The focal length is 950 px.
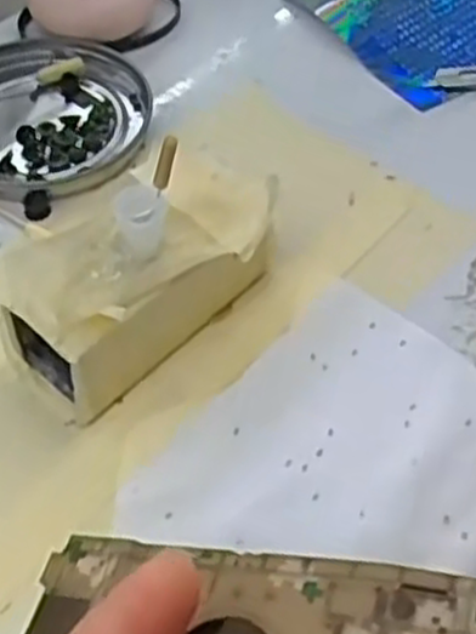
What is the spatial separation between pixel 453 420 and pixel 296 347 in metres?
0.050

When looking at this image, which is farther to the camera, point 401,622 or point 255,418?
point 255,418

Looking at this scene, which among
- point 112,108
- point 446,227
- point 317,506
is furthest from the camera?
point 112,108

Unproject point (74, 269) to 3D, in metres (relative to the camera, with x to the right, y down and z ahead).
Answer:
(-0.044, -0.013, 0.261)

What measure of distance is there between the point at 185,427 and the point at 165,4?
0.201m

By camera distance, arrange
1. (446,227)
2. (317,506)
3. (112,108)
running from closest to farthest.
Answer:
(317,506), (446,227), (112,108)

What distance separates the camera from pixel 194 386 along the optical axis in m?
0.277

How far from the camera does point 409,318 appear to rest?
29.3 cm

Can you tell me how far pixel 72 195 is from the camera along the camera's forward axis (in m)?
0.323

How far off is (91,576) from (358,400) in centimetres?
10.7

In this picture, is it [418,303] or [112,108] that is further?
[112,108]

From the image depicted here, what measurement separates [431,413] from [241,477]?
57mm

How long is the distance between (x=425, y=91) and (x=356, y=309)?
114mm

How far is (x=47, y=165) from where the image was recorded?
1.086ft

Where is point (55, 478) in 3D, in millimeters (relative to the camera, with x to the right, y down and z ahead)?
(-48, 43, 260)

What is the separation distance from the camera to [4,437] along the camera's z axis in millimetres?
268

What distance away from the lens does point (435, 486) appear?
0.841 ft

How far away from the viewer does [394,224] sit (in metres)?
0.317

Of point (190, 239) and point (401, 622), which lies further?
point (190, 239)

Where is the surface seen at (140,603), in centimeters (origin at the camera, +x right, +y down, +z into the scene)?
(-1.6, 4.7, 16.3)

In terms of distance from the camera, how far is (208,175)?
0.285 metres

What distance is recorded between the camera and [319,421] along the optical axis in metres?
0.271

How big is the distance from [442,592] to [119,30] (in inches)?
10.72
